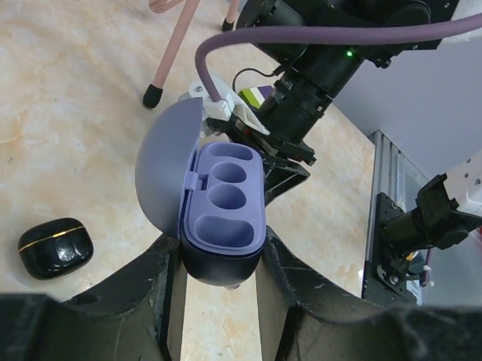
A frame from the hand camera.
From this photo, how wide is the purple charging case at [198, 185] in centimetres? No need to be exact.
6 centimeters
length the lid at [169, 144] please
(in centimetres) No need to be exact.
5 centimeters
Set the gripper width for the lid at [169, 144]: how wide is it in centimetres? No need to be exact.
2 centimeters
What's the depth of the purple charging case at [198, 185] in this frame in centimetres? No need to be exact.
12 centimeters
